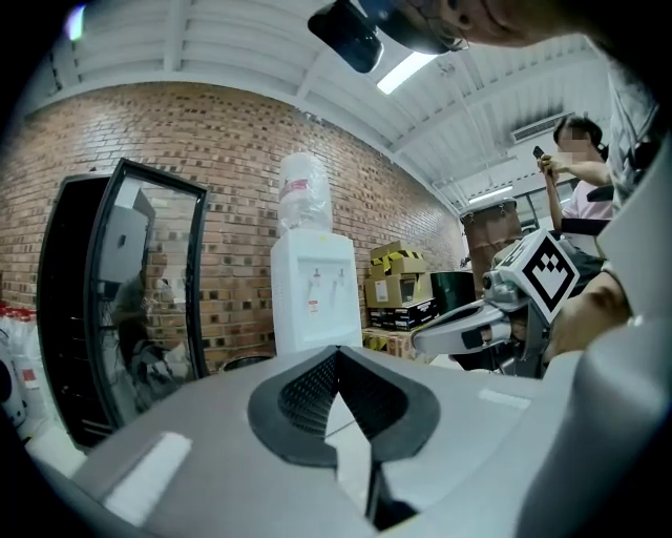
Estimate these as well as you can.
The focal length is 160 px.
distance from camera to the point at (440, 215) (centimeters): 301.5
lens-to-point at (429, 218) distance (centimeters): 252.9
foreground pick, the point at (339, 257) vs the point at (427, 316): point at (339, 257)
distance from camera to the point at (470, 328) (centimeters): 12.1
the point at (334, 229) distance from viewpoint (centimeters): 118.0
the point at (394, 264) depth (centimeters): 104.7
